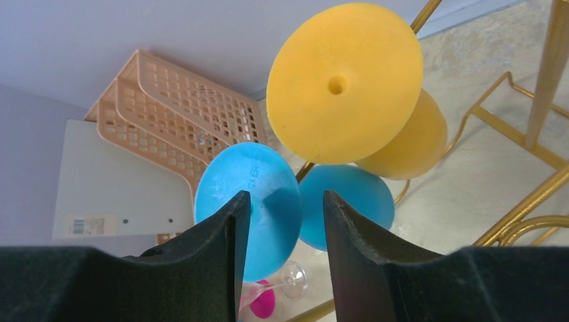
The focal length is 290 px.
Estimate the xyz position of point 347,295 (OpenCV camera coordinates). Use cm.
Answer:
(1.7, 3.9, 8.7)

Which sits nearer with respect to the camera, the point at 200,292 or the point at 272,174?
the point at 200,292

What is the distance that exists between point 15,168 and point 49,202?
0.099 meters

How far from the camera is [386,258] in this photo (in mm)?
65

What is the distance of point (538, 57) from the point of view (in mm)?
364

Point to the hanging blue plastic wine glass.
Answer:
[258,171]

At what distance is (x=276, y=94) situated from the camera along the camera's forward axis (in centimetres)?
14.6

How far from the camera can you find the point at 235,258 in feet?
0.336

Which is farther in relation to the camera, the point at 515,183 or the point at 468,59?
the point at 468,59

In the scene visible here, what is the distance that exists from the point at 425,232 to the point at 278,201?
342 mm

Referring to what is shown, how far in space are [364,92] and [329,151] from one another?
29mm

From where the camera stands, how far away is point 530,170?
35.2 cm

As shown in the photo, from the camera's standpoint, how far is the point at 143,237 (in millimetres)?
822

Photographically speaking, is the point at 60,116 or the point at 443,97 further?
the point at 60,116

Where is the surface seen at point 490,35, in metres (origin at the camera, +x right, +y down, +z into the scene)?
(0.279, -0.182, 0.400)

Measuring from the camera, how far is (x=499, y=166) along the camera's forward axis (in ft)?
1.219

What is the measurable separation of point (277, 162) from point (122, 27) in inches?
17.61

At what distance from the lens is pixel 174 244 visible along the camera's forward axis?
3.18 inches
